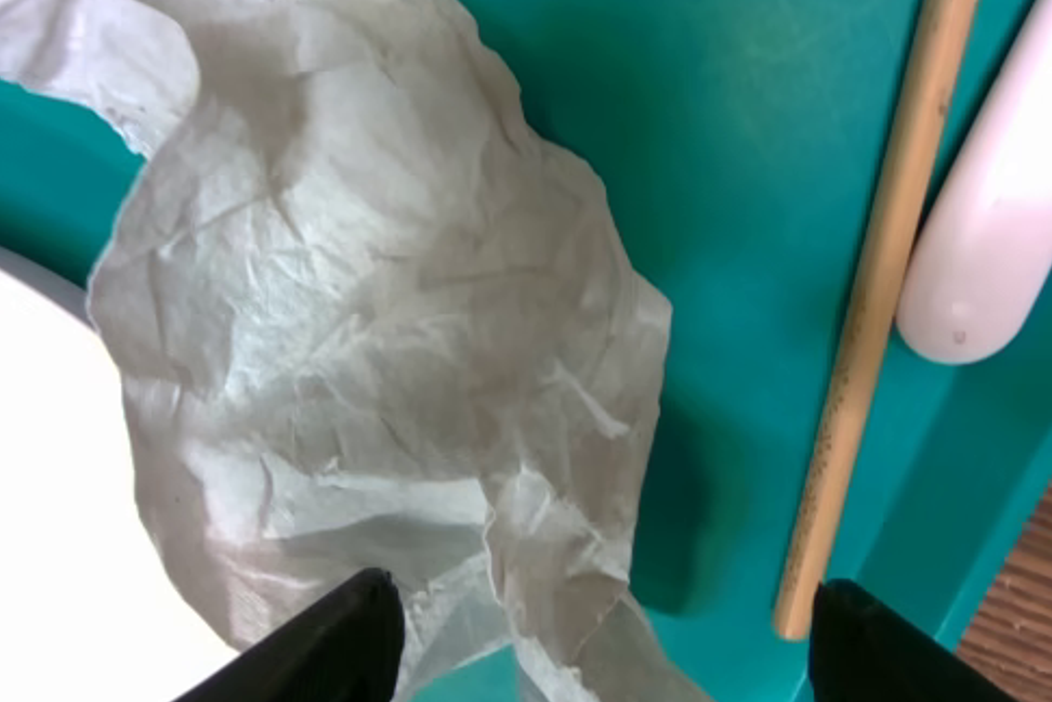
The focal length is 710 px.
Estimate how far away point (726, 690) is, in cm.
15.5
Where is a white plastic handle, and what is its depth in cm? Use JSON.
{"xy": [1018, 163], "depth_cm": 11.0}
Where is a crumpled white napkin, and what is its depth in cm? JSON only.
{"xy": [369, 336], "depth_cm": 9.7}
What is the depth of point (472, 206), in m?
0.096
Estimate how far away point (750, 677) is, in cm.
15.4
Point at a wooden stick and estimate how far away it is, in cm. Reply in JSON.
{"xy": [877, 293], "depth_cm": 12.0}
